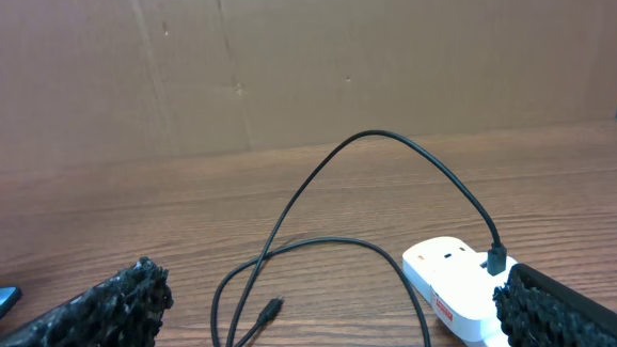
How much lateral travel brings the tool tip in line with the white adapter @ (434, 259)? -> I'd say 0.086m to the right.
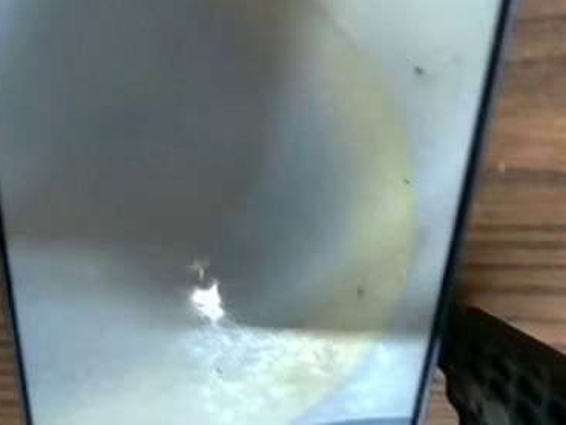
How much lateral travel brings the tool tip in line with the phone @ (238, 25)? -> I'd say 0.005m to the right.
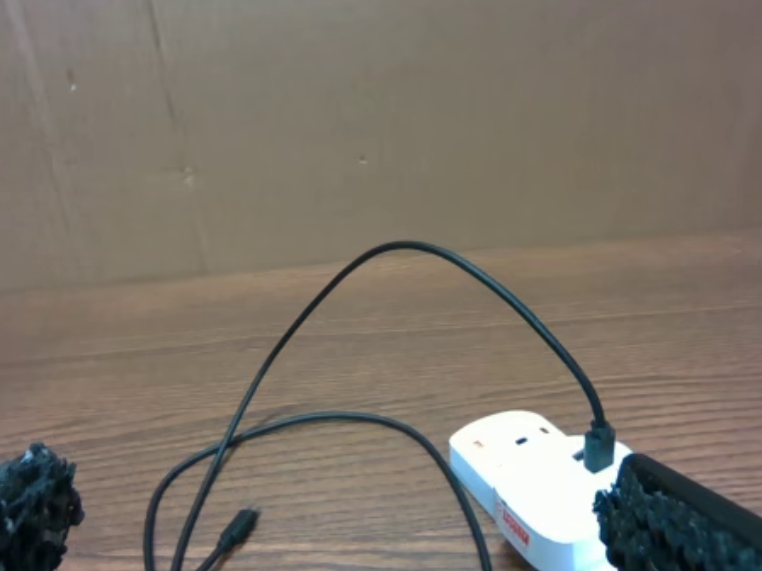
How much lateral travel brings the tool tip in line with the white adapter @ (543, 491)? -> I'd say 0.088m to the right.
